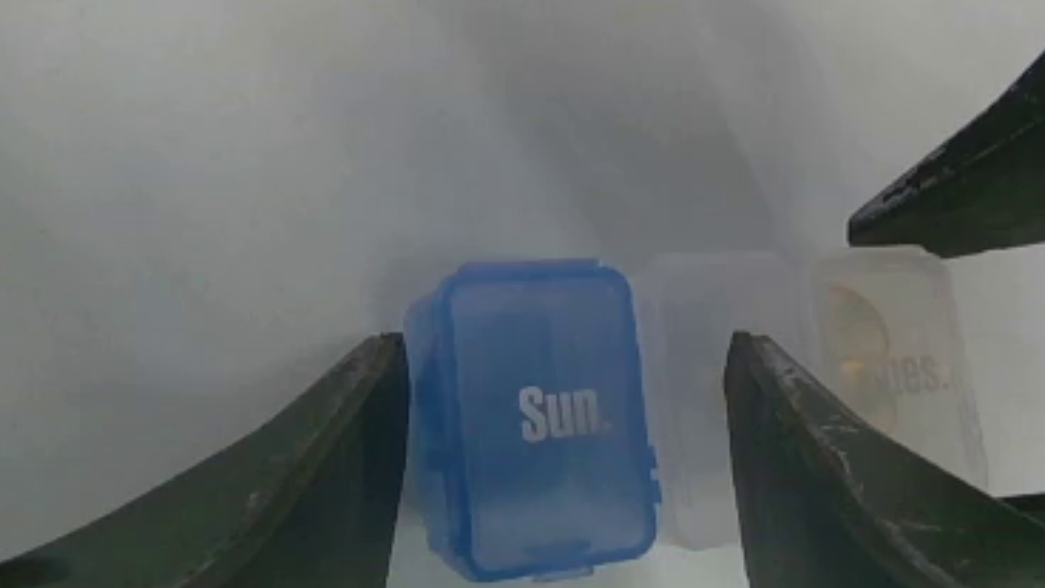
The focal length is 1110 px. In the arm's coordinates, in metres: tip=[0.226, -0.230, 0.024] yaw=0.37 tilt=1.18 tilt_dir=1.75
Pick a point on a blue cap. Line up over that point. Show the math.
Blue cap: pixel (526, 370)
Spot straight below the gripper: (563, 325)
Gap right in the image ≈ -0.005 m
Gap up in the image ≈ -0.005 m
Image right, in the arm's axes = (cos(yaw), sin(yaw)) = (cos(0.37), sin(0.37)) = (0.932, 0.362)
Image up, in the arm's axes = (-sin(yaw), cos(yaw)) = (-0.362, 0.932)
Move = gap right × image right + gap up × image up = -0.005 × (0.932, 0.362) + (-0.005) × (-0.362, 0.932) = (-0.003, -0.006) m
New position = tip + move = (0.226, -0.230) + (-0.003, -0.006) = (0.223, -0.236) m
Length of the move = √((-0.003)² + (-0.006)²) = 0.007 m
Lined up before moving (within 0.02 m)? 0.007 < 0.02, so yes
